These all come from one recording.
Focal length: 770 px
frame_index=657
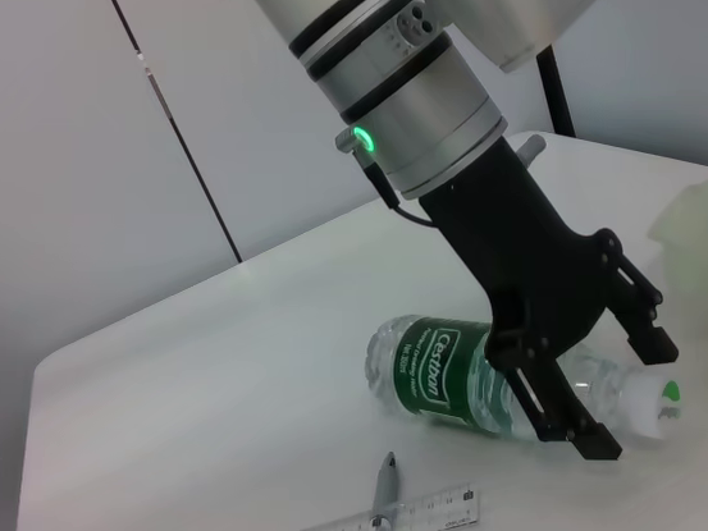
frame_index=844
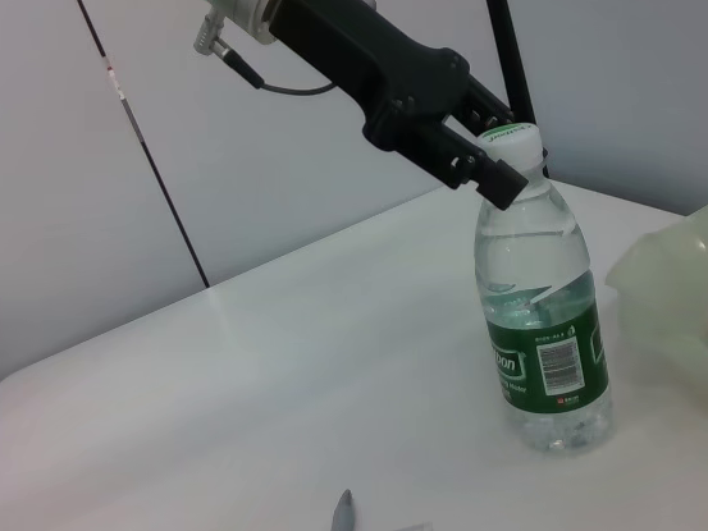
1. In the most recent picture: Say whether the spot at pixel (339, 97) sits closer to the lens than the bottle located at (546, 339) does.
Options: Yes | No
No
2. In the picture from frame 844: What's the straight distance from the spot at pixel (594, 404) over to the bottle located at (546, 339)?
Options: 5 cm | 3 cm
5 cm
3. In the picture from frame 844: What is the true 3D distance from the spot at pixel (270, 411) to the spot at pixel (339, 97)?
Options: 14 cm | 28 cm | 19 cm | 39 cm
39 cm
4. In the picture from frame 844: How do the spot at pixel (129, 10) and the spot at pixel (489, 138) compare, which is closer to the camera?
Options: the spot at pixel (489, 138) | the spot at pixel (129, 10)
the spot at pixel (489, 138)
